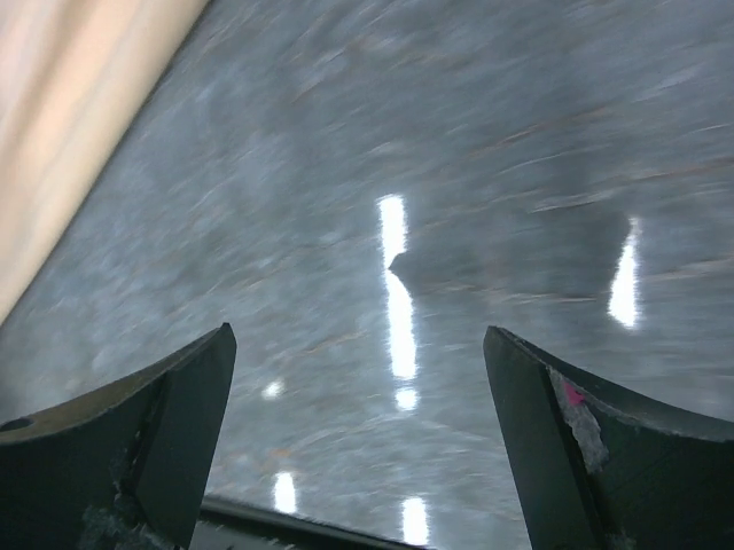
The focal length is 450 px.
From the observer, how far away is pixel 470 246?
19.8 cm

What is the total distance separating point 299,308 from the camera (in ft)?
0.779

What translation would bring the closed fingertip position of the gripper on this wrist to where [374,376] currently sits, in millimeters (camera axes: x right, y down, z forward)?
(7, 30, 80)

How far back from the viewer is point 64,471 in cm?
6.5

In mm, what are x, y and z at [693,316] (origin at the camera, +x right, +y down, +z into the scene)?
(126, 16, 170)

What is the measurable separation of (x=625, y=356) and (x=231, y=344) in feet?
0.508

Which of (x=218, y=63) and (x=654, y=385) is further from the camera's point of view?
(x=218, y=63)

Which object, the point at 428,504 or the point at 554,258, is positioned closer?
the point at 554,258

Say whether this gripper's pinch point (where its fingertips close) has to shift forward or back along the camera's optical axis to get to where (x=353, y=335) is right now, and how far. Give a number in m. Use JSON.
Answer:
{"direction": "forward", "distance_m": 0.080}

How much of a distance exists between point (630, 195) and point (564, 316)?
54 mm

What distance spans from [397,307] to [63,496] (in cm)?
16.4

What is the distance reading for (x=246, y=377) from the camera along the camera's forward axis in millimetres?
262

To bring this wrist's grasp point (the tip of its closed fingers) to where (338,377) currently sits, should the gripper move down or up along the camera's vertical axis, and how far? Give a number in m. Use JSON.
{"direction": "down", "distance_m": 0.033}

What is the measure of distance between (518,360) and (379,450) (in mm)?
141

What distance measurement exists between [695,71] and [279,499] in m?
0.290

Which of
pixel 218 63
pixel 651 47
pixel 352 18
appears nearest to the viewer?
pixel 651 47

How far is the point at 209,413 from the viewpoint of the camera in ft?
0.407

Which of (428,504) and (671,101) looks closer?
(671,101)

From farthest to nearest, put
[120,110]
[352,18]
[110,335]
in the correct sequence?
[110,335] → [120,110] → [352,18]

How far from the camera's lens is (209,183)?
0.242 m

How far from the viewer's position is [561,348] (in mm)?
191

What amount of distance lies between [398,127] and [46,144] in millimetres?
239

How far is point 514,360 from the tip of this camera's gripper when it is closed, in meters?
0.051

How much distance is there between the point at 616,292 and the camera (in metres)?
0.179

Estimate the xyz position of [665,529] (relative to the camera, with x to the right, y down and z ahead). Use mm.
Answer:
(44, 37, 65)

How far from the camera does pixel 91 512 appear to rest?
2.81 inches

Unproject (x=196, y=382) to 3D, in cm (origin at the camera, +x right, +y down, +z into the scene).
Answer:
(-4.3, 2.8, 11.6)
